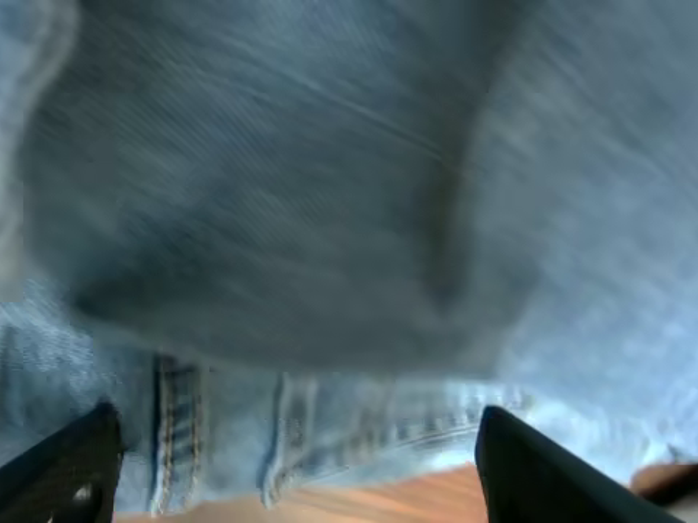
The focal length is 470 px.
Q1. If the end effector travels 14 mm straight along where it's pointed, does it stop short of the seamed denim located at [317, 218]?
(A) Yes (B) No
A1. (A) Yes

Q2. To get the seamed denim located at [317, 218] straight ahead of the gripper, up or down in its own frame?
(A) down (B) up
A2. (B) up

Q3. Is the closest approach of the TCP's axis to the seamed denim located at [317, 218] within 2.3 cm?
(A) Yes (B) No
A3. (B) No

